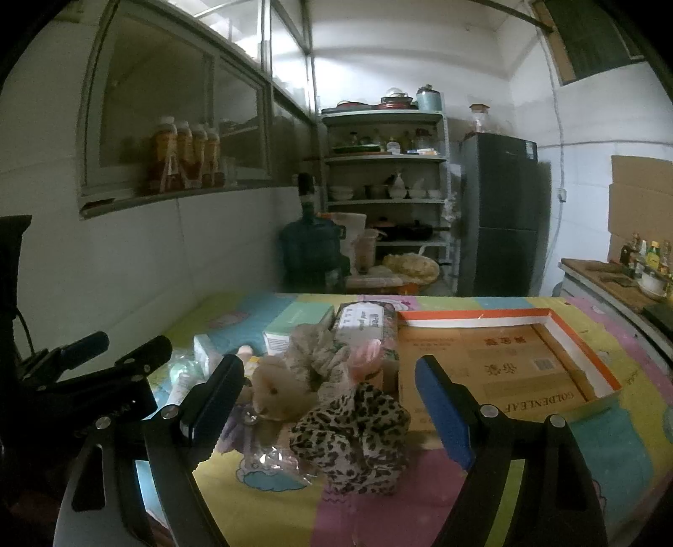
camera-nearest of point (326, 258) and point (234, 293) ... Point (234, 293).
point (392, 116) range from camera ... 170.4 cm.
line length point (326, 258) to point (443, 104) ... 164.3 cm.
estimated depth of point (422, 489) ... 15.6 cm.
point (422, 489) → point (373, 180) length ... 220.8 cm.
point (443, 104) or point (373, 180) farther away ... Point (373, 180).
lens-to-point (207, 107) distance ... 62.8 cm.
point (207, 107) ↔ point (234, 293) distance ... 62.8 cm.
